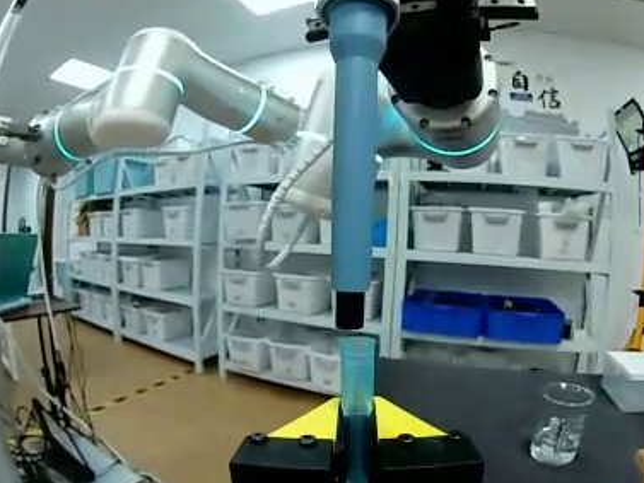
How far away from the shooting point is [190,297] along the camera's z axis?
8.345 ft

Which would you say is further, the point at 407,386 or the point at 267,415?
the point at 267,415

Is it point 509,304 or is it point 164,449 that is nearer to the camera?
point 164,449

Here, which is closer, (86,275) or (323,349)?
(323,349)

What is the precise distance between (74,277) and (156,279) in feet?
5.847

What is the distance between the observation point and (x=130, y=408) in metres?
1.736

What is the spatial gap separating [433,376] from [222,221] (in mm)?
1925

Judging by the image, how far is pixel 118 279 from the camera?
2.967 meters

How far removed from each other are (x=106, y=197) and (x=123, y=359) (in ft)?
5.269

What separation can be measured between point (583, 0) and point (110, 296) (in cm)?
461.5

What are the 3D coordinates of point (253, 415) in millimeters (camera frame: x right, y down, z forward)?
(-404, 966, 1837)

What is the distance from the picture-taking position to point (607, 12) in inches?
57.30

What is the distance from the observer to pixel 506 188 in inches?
75.62

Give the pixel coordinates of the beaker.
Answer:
(561,420)

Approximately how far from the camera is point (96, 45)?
2459 mm

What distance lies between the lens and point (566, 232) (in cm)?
147.3

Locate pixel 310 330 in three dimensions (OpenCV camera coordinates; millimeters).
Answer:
(-85, 589, 2359)

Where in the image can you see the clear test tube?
(356, 403)

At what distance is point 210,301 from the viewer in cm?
266.2
